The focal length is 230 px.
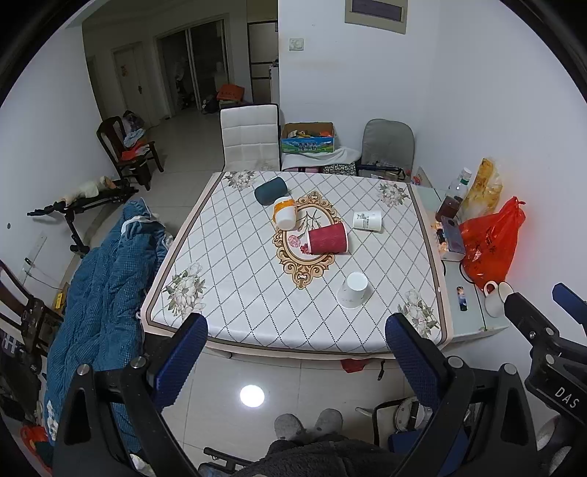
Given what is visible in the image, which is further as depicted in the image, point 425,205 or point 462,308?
point 425,205

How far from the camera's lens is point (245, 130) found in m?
1.356

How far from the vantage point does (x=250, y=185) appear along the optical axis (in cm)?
87.1

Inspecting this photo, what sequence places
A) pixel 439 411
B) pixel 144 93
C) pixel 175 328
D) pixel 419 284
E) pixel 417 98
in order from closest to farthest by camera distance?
1. pixel 439 411
2. pixel 175 328
3. pixel 419 284
4. pixel 417 98
5. pixel 144 93

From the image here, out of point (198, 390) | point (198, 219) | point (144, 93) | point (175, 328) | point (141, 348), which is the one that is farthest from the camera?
point (144, 93)

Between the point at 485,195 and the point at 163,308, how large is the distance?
1114 millimetres

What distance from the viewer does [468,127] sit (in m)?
0.698

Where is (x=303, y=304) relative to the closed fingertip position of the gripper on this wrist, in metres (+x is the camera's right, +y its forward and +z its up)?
(0.022, 0.432, -0.107)

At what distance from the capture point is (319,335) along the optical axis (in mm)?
509

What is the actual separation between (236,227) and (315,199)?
0.304 m

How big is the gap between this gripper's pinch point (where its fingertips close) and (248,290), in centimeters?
47.9

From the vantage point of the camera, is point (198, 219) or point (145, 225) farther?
point (145, 225)

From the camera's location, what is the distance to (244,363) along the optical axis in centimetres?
109.5

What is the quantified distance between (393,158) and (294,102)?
0.799 meters

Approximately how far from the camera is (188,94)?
371.0 centimetres

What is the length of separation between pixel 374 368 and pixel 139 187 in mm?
2918

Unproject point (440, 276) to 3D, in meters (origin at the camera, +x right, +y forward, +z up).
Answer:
(0.458, 0.602, -0.087)

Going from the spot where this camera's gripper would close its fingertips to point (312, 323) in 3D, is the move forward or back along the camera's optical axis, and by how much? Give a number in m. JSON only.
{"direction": "forward", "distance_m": 0.399}

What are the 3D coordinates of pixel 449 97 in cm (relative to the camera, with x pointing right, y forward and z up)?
(82.9, 78.3, 81.5)

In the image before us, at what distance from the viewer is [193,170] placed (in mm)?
2288

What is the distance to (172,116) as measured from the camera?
3701 mm

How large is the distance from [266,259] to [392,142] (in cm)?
130.5

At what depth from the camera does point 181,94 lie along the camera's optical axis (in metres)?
3.686

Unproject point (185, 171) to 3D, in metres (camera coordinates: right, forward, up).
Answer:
(-1.273, 2.276, 0.895)

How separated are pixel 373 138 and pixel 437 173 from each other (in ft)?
1.711

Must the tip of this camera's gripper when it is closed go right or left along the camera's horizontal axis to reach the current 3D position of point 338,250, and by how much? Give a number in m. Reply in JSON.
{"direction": "right", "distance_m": 0.120}
